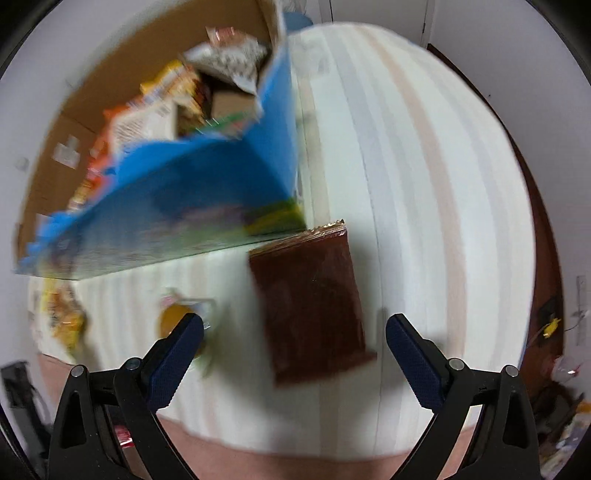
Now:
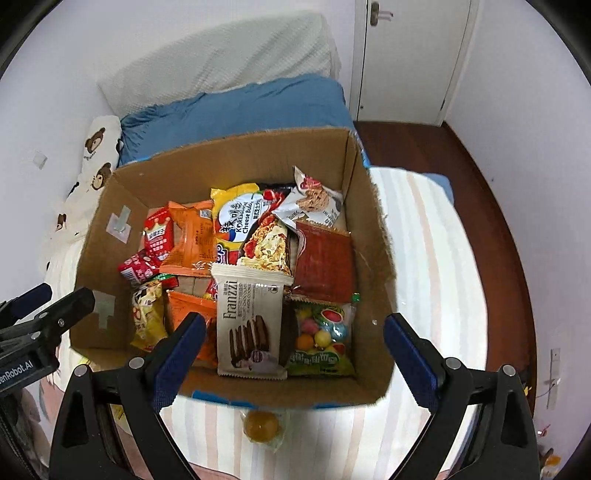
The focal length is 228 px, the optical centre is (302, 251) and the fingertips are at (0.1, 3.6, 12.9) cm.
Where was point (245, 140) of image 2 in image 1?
[157, 24]
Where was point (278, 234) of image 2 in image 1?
[188, 79]
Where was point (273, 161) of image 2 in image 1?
[190, 34]
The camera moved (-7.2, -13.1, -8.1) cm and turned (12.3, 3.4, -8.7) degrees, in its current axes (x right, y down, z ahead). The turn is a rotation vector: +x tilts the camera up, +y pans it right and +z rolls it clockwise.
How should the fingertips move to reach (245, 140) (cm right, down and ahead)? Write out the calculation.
Same point in image 1: (157, 24)
Lens distortion: too large to triangulate
Depth ≈ 24.2 cm
Right of the camera ≈ -6.7 cm
Down from the camera ≈ -13.2 cm
From the fingertips = (right, down, depth) - fingertips = (-6.7, -13.2, 24.2) - (0.1, 3.6, 12.9) = (-6.8, -16.8, 11.3) cm
Is that point where the fingertips would close? no
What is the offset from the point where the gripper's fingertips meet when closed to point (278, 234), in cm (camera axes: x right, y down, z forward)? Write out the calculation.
Same point in image 1: (188, 79)
Lens distortion: too large to triangulate
Depth ≈ 26.8 cm
Right of the camera = (x - centre x) × depth / focal length = (278 - 302) × 26.8 / 228 = -2.8 cm
Down from the camera = (y - centre y) × depth / focal length = (234 - 251) × 26.8 / 228 = -2.0 cm
From the fingertips = (right, down, depth) - fingertips = (-2.8, -2.0, 26.8) - (0.1, 3.6, 12.9) = (-2.9, -5.6, 13.9) cm
Is that point where the fingertips would close? no
